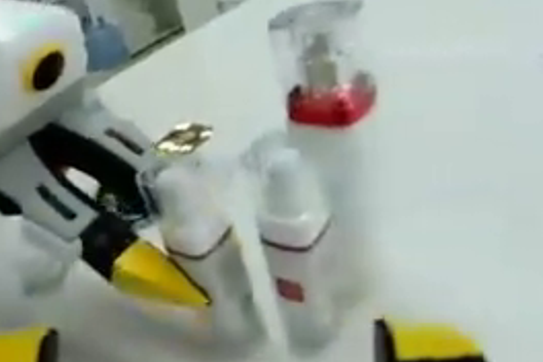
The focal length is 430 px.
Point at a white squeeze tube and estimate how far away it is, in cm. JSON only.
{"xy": [295, 214], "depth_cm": 17.7}
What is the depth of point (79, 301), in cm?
29.8
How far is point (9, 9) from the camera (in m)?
0.184
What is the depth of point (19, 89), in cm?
18.5
